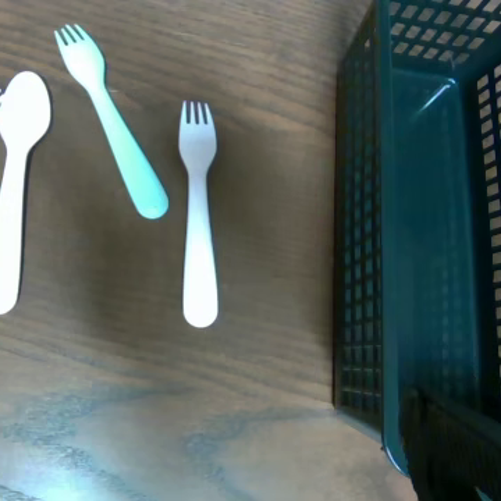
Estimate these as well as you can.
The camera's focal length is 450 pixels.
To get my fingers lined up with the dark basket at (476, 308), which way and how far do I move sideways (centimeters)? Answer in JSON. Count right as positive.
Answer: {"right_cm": 20.2}
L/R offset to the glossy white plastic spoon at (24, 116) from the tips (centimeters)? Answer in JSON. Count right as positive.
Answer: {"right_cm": -10.8}
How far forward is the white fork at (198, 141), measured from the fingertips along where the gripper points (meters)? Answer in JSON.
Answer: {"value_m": 0.245}
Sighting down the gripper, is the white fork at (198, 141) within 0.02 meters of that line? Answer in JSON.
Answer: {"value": true}
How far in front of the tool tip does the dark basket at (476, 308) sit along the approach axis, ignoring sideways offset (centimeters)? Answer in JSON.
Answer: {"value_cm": 19.1}
